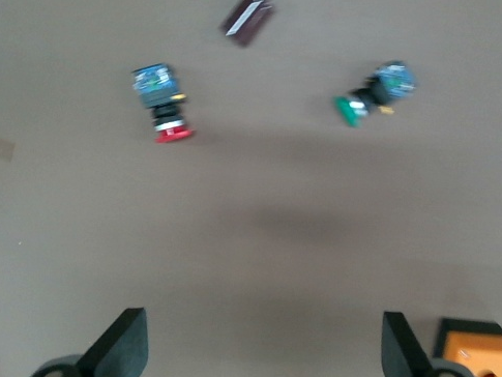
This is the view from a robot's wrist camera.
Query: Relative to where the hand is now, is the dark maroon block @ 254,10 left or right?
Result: Left.
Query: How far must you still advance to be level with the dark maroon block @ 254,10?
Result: 0.257 m.
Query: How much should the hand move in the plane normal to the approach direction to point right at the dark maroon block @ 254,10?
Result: 0.027 m left, then 0.193 m up.
